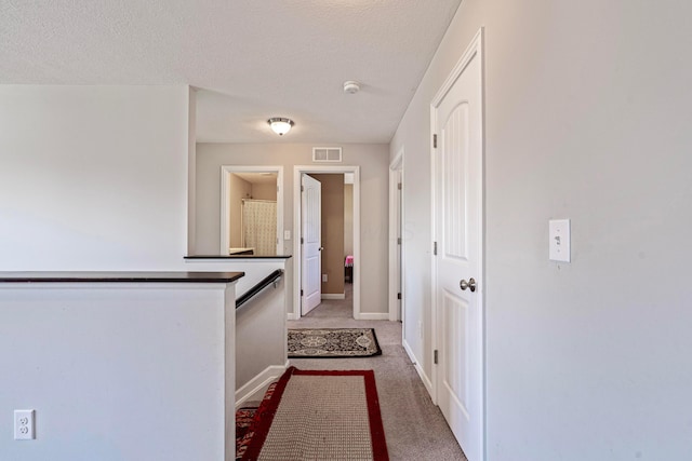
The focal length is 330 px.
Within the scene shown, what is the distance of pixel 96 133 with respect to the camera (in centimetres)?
270

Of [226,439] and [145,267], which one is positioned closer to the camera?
[226,439]

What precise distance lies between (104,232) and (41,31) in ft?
4.64

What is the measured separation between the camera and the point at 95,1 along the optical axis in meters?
1.75

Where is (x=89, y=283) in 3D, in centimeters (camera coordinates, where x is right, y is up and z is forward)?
(-107, -22, 137)

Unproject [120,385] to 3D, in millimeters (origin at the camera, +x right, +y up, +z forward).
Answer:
(-947, -654, 1382)

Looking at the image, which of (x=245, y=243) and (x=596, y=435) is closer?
(x=596, y=435)

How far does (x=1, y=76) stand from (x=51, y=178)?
83 centimetres

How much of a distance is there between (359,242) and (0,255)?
136 inches

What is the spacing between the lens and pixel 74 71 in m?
2.49

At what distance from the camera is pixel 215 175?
4.40 m

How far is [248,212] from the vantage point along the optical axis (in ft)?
22.1

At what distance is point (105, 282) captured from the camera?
53.5 inches

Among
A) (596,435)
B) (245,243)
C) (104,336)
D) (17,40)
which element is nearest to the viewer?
(596,435)

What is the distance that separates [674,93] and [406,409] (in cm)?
211

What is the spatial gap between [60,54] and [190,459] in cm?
269

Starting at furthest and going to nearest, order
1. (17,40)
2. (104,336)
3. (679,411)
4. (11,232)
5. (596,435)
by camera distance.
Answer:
1. (11,232)
2. (17,40)
3. (104,336)
4. (596,435)
5. (679,411)

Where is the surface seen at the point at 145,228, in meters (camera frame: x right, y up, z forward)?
(-1.65, 0.02, 2.70)

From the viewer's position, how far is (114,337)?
138 centimetres

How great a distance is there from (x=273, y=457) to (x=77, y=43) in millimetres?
2781

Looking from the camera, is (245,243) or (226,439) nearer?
(226,439)

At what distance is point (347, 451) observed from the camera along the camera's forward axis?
5.65ft

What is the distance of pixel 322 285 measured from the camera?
19.4 feet
